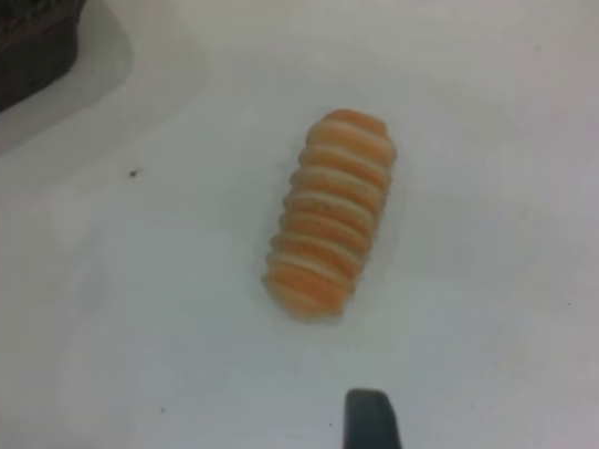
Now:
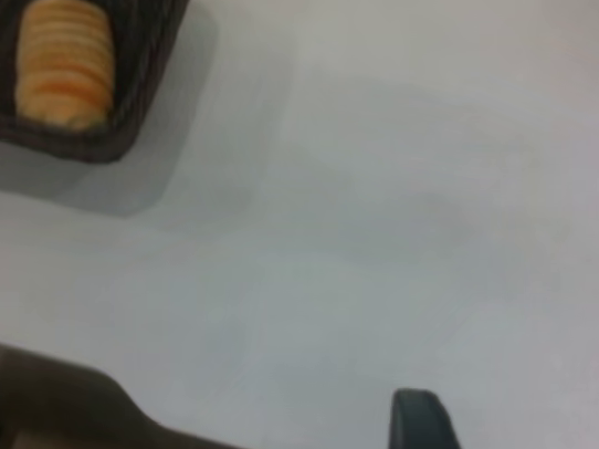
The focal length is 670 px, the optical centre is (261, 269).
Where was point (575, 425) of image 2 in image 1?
out of view
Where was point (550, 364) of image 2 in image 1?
out of view
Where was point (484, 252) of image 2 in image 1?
[551, 395]
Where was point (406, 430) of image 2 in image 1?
on the gripper
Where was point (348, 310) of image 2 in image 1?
out of view
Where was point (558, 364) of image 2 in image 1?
out of view
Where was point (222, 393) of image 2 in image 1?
out of view
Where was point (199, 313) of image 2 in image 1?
out of view
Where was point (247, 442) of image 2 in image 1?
out of view
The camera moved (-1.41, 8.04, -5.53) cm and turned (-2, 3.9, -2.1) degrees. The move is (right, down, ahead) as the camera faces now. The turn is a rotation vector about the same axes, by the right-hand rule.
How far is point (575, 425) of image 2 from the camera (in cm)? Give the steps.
Match in image 1: out of view, so can't triangulate
Estimated depth ≈ 44.3 cm
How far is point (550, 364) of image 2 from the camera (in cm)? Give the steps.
Match in image 1: out of view, so can't triangulate
Estimated depth ≈ 45.6 cm
